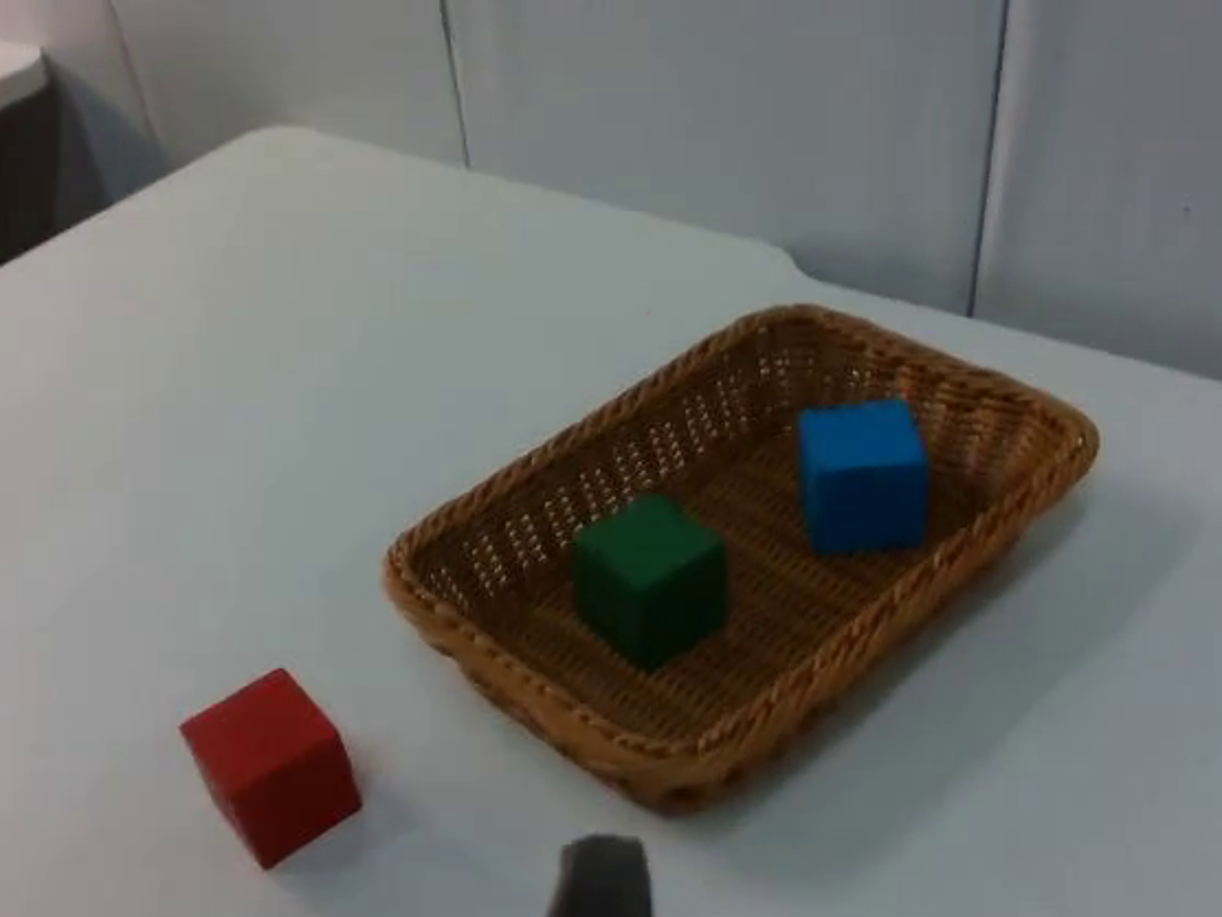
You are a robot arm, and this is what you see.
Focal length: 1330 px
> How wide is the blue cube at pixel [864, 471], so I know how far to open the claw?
around 2 inches
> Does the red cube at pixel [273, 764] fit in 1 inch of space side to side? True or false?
false
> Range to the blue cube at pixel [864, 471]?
around 24 inches
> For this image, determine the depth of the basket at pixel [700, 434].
around 27 inches
